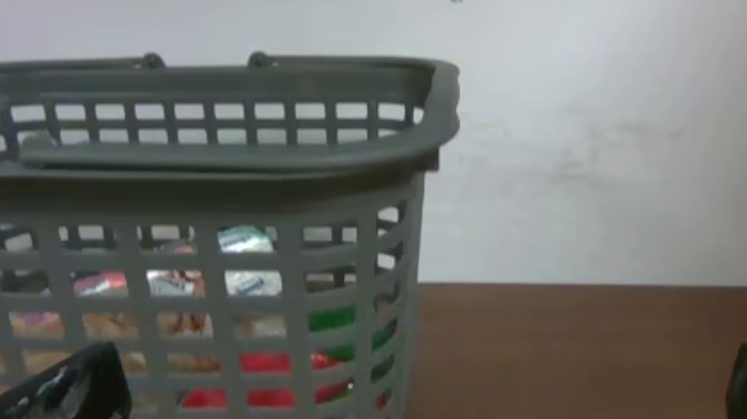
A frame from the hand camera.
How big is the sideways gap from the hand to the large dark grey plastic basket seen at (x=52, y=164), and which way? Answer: 154 mm to the left
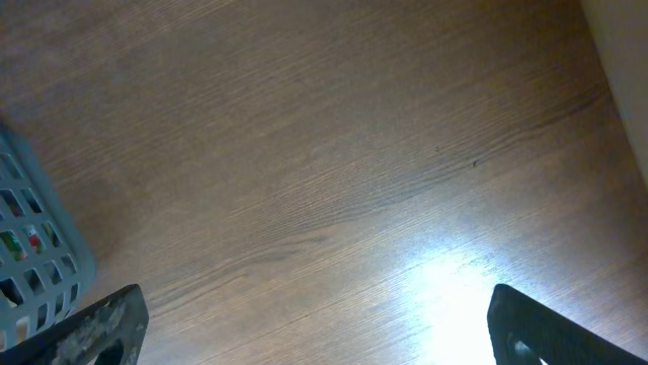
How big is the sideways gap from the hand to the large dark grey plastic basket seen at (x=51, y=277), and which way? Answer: 238 mm to the left
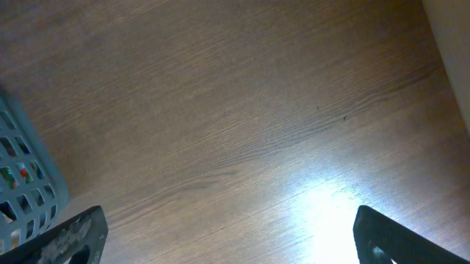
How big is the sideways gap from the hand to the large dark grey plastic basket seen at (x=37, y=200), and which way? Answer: 240 mm to the left
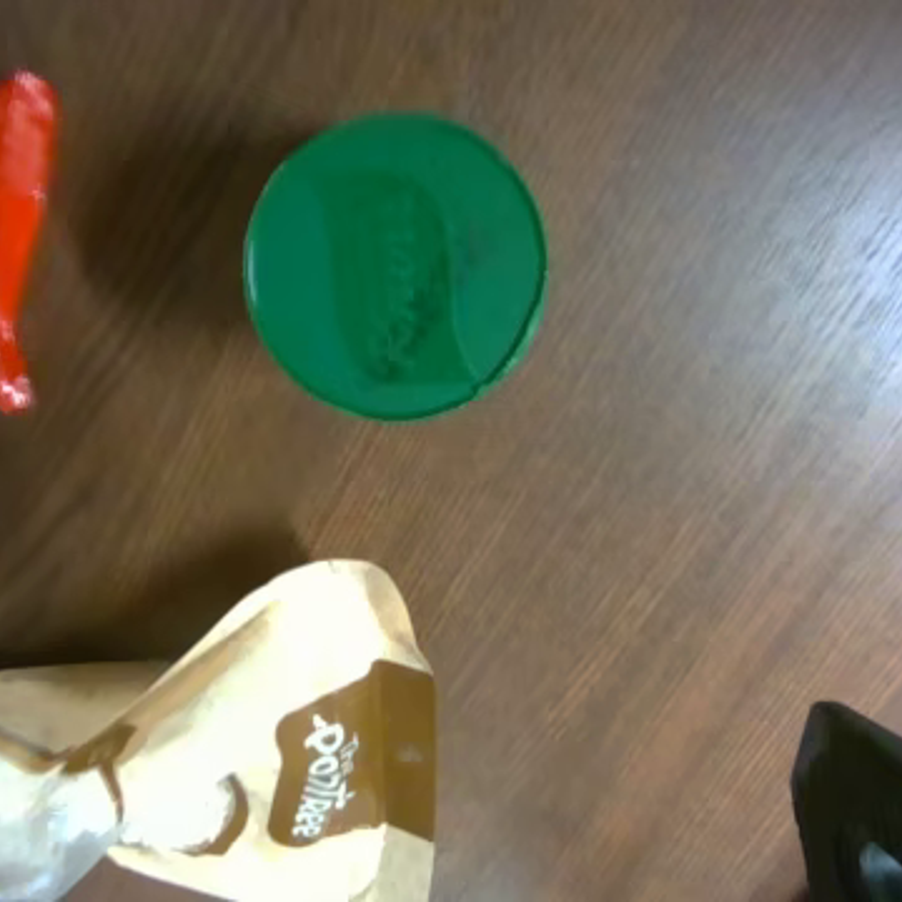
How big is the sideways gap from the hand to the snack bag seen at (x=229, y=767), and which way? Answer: 45 mm to the left
